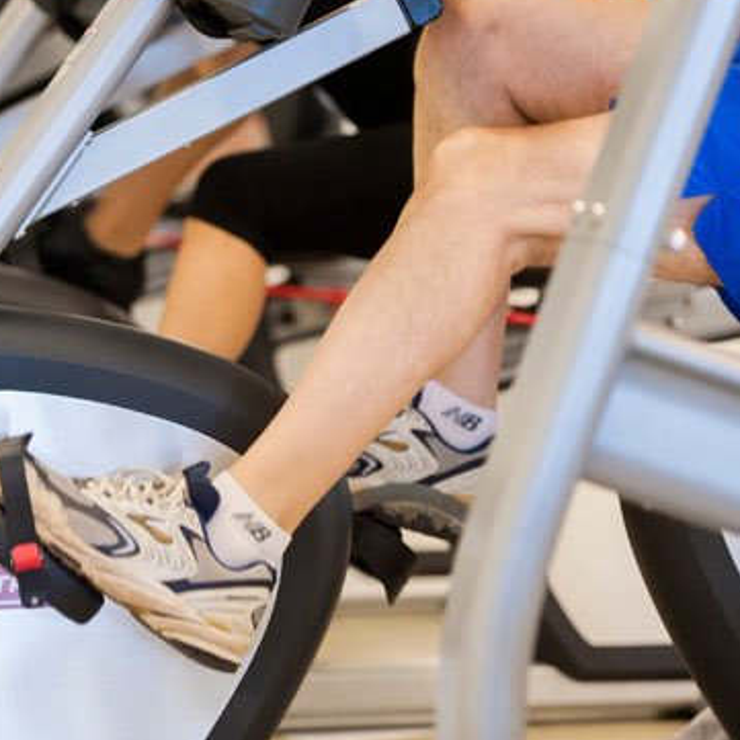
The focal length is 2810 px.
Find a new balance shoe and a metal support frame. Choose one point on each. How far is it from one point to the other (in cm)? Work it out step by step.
New balance shoe: at (152, 554), depth: about 240.7 cm
Metal support frame: at (232, 93), depth: about 258.3 cm
Gap in the image plane: about 41.4 cm
Depth gap = 258.3 - 240.7 = 17.6 cm
Total distance = sqrt(gap in the image plane^2 + depth gap^2) = sqrt(41.4^2 + 17.6^2) = 45.0 cm
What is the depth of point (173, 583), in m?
2.41
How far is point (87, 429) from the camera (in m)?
2.59
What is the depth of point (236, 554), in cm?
240.7
